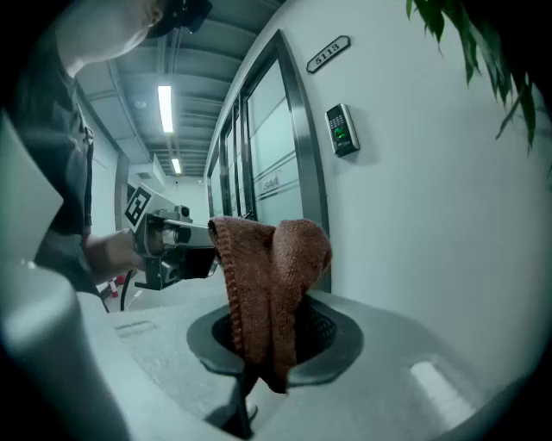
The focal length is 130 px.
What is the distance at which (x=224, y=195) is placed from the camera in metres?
2.016

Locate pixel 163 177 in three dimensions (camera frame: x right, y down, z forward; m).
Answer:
(-4.651, -1.743, 4.217)

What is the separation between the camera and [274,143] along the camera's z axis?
0.849m

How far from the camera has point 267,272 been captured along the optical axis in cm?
7.6

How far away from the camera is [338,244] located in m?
0.455

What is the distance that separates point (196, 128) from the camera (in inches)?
107.08

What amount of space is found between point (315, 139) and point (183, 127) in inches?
152.63

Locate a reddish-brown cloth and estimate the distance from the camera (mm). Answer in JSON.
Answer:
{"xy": [269, 288], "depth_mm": 73}

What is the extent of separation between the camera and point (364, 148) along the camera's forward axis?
34.4cm

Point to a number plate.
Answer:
(328, 52)

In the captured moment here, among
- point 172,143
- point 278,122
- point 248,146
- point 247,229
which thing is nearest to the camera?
point 247,229

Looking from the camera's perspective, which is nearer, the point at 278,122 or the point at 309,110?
the point at 309,110

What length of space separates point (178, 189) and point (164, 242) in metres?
6.196

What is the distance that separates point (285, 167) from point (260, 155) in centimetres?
40.1

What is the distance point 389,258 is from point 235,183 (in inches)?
66.87

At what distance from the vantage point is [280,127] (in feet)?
2.531

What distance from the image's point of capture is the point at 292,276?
0.071 m

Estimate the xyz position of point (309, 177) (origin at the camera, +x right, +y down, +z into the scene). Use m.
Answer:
(0.133, -0.176, 0.517)

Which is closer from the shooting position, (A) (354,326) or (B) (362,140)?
(A) (354,326)
